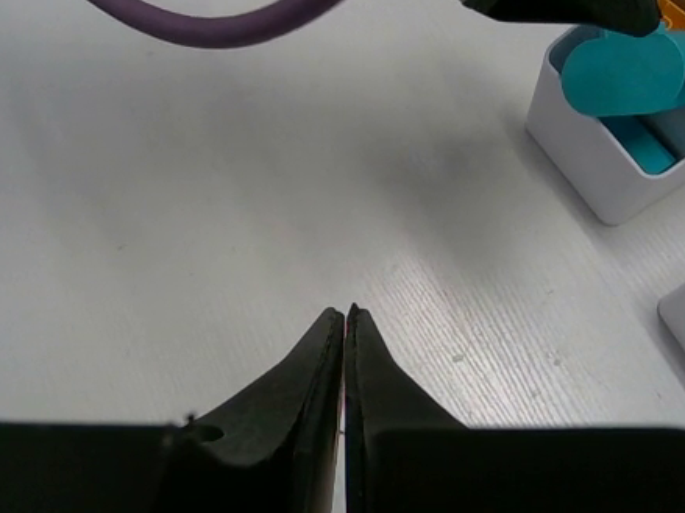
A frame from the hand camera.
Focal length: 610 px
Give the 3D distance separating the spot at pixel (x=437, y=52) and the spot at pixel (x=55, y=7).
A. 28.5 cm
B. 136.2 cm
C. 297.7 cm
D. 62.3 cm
A
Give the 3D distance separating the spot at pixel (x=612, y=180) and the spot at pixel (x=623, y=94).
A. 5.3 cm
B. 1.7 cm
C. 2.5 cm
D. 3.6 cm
A
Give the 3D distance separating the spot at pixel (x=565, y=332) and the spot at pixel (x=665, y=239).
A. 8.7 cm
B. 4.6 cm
A
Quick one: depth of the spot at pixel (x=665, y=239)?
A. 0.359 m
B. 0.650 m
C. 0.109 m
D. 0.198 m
A
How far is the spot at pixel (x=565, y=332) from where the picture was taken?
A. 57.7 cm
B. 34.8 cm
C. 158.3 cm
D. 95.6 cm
B
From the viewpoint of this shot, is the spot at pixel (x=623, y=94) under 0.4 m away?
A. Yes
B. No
A
